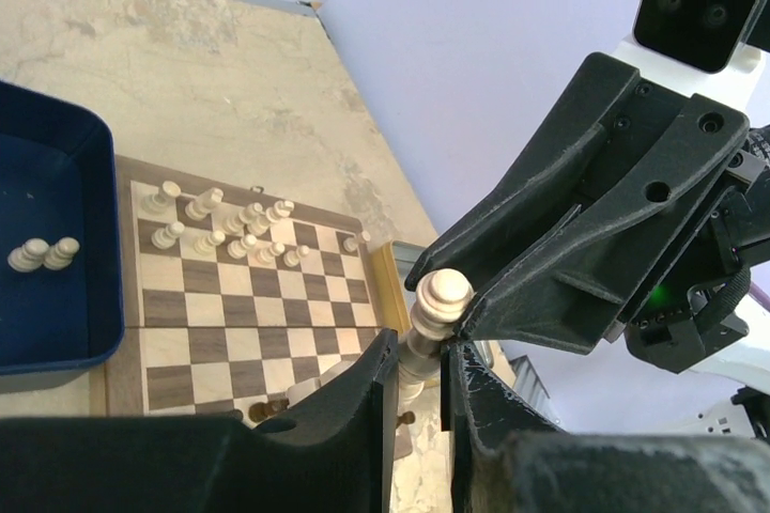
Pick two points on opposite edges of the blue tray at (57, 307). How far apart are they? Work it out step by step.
Physical size ≈ 18.9 cm
Opposite edges: (58, 100), (58, 384)
Size in the image = 384 - 100 = 284 px
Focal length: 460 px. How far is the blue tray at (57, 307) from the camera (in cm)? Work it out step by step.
Distance = focal length × physical size / size in the image = 460 × 18.9 / 284 = 30.6 cm
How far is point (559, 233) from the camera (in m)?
0.139
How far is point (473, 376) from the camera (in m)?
0.100
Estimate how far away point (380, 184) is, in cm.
71.2
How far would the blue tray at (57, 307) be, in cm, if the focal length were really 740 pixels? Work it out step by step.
Distance = focal length × physical size / size in the image = 740 × 18.9 / 284 = 49.2 cm
